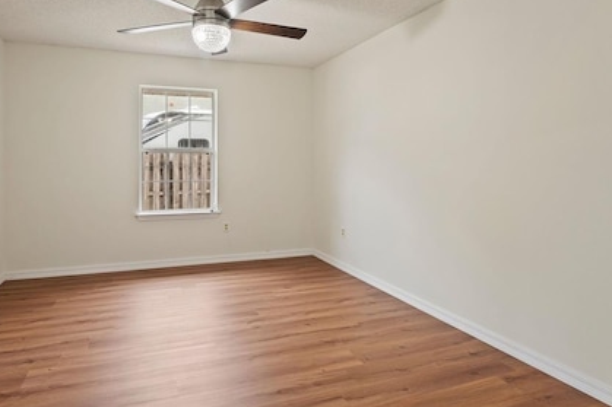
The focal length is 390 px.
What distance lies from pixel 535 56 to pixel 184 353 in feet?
9.43

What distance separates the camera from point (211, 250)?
191 inches

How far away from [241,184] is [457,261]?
9.02 feet

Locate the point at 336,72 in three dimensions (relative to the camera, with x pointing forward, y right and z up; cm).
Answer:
(463, 35, 159)

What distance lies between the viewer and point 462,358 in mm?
2725

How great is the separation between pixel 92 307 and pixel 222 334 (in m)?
1.30

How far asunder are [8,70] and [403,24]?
13.2 feet

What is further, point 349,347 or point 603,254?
point 349,347

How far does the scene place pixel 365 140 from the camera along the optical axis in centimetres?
417

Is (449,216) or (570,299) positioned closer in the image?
(570,299)

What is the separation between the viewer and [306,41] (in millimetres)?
4022

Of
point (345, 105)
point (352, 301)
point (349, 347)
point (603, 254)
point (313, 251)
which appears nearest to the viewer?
point (603, 254)

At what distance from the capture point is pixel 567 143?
235 cm

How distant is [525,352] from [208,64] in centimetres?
414

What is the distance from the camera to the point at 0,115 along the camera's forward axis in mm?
3680

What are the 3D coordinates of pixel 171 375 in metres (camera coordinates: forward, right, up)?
(2.34, -0.79, -0.99)

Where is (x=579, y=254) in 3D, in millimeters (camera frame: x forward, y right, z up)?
(2364, 1484, -263)

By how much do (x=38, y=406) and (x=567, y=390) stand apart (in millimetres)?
2789

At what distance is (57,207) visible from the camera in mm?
4097

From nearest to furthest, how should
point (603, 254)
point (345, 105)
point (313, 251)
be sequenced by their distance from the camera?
point (603, 254), point (345, 105), point (313, 251)

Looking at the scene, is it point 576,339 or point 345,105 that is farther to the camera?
point 345,105

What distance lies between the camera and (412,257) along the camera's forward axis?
3608mm

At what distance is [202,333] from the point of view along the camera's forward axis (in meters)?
2.90
